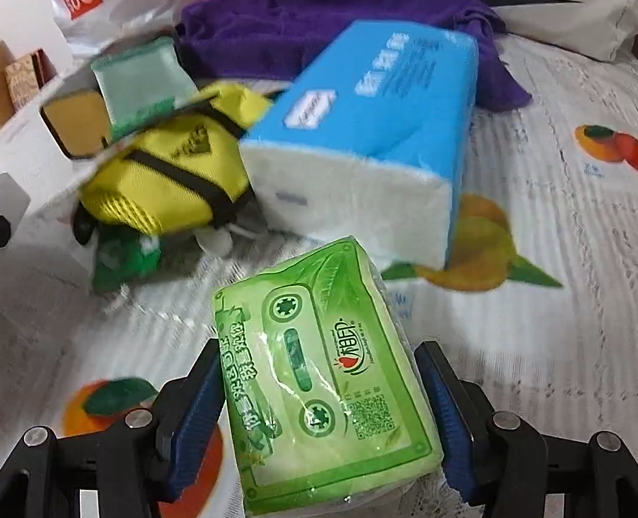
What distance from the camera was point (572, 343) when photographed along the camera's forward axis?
12.9 centimetres

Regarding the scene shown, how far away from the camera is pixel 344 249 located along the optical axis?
114 millimetres

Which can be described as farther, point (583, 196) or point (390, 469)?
point (583, 196)

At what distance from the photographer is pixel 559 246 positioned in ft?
0.521

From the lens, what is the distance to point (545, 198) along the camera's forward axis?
0.178 m

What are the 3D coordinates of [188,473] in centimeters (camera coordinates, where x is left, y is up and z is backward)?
(3.0, -5.0, -7.1)

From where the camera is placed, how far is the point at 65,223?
0.688ft

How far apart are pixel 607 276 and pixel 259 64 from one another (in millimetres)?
293

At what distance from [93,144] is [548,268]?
321 millimetres

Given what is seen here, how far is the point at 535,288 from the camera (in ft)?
0.482

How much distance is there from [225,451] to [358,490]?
0.220 ft

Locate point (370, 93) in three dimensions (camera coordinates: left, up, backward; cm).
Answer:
(-2.2, 7.1, -14.7)

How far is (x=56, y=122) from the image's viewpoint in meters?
0.228

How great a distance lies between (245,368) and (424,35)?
0.665ft

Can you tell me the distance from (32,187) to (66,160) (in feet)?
0.133

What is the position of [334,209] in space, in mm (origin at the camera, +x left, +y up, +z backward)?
(-6, 21, -154)

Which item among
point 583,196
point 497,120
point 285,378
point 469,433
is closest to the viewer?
point 469,433

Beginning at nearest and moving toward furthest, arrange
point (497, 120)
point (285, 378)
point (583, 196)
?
point (285, 378)
point (583, 196)
point (497, 120)

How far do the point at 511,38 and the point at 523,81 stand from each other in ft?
0.397

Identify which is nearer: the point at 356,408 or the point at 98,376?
the point at 356,408

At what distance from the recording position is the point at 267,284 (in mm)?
111

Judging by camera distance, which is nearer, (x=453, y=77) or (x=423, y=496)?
(x=423, y=496)

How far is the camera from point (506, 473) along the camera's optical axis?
0.187 feet
